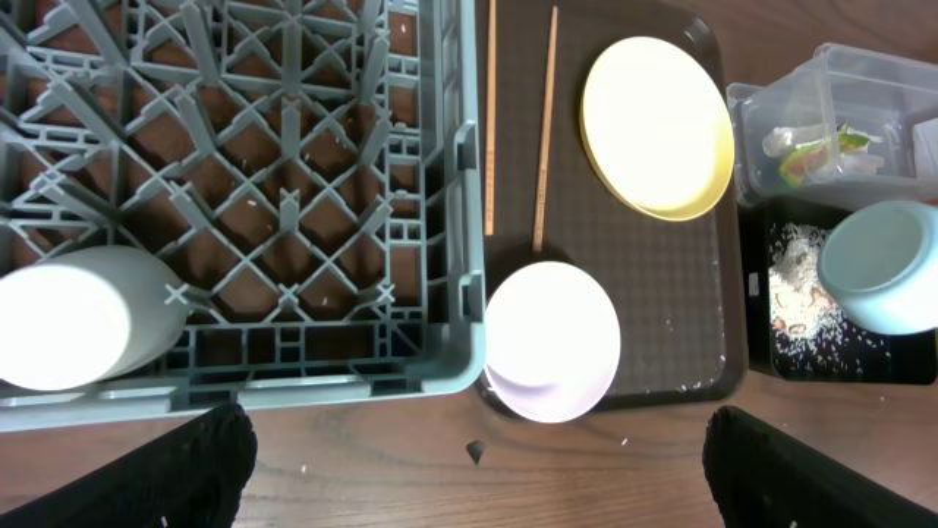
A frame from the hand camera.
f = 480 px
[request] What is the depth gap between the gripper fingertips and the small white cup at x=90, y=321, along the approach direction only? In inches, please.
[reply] 4.3 in.
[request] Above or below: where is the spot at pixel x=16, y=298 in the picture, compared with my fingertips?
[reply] Above.
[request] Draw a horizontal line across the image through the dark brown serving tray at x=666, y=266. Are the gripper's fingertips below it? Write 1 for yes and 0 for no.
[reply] 1.
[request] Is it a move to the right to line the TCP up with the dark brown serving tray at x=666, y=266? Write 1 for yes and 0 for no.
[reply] 1
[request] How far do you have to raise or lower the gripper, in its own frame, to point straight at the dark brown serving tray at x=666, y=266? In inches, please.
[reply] Down 5.3 in.
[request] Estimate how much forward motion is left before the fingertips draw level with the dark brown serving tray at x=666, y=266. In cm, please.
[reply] 34.7 cm.
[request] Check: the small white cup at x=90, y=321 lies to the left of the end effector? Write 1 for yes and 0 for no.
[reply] 1
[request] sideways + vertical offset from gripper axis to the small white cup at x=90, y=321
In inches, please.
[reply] Left 6.8 in, down 1.8 in.
